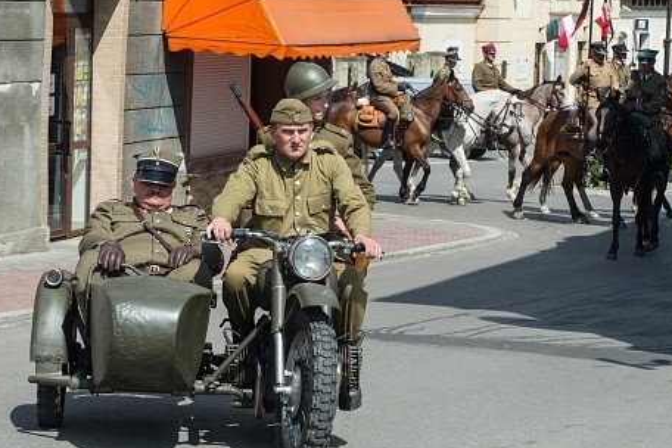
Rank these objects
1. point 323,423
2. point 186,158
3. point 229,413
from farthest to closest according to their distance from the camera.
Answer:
1. point 186,158
2. point 229,413
3. point 323,423

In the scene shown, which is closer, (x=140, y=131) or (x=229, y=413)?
(x=229, y=413)

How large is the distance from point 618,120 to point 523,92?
7163mm

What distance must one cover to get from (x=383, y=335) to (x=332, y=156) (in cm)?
540

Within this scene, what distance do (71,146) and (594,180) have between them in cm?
1531

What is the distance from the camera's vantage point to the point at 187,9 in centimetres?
2310

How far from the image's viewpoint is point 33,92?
20596mm

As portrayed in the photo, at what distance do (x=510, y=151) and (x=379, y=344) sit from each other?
625 inches

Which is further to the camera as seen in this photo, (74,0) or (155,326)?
(74,0)

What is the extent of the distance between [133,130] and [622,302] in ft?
21.9

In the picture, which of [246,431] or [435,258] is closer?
[246,431]

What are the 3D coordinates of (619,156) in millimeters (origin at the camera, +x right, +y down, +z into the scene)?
(3488, -824, 23820)

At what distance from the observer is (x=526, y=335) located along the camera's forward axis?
53.1 feet

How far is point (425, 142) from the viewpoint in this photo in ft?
96.2

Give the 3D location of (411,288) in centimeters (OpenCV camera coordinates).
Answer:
(77, 65, 1960)

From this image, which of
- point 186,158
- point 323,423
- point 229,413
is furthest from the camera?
point 186,158

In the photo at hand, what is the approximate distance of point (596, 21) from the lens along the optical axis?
61119 millimetres

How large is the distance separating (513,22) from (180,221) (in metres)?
47.6

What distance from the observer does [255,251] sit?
33.6 ft

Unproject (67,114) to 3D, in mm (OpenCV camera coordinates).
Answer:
(-3025, -1235, 21863)

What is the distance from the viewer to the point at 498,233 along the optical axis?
83.8 ft

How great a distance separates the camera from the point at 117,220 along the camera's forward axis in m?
10.6

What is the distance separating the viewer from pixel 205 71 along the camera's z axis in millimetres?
25159
